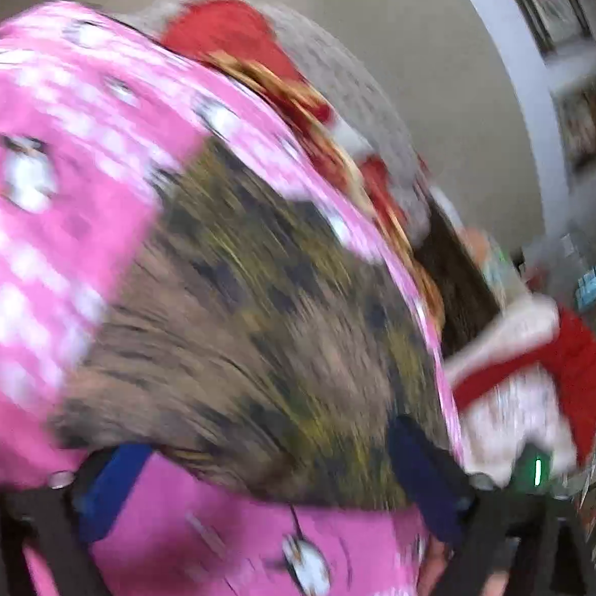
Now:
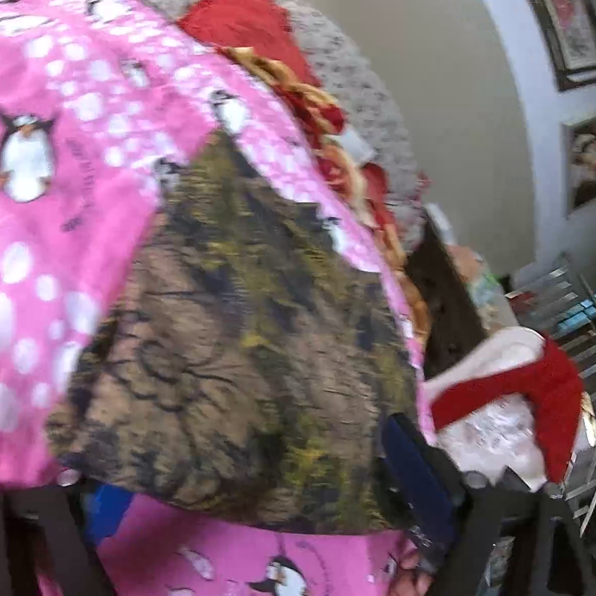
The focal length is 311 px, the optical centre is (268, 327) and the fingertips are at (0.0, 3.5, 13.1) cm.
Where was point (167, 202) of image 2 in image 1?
[164, 204]
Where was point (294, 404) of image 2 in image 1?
[302, 387]
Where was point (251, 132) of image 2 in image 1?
[243, 136]
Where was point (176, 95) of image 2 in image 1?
[167, 109]
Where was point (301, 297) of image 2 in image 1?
[302, 284]
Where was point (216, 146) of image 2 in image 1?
[209, 152]
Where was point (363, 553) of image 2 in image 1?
[389, 530]
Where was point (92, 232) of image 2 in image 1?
[95, 234]
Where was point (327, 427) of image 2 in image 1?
[336, 406]
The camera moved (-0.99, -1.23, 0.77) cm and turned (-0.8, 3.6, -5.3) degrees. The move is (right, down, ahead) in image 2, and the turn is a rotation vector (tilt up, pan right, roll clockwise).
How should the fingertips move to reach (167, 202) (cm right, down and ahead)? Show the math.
In image 1: (164, 204)
Lens distortion: too large to triangulate
Estimated depth ≈ 15.1 cm
Right of the camera ≈ -5.4 cm
Down from the camera ≈ -6.8 cm
Offset = (right, down, depth) − fingertips = (-5.4, -6.8, 15.1) − (0.0, 3.5, 13.1) = (-5.4, -10.3, 2.0) cm
Between the fingers? no
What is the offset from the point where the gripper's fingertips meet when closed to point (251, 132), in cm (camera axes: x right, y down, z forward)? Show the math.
In image 1: (243, 136)
Lens distortion: too large to triangulate
Estimated depth ≈ 26.6 cm
Right of the camera ≈ -1.7 cm
Down from the camera ≈ -19.6 cm
Offset = (right, down, depth) − fingertips = (-1.7, -19.6, 26.6) − (0.0, 3.5, 13.1) = (-1.7, -23.1, 13.5) cm
Between the fingers? no
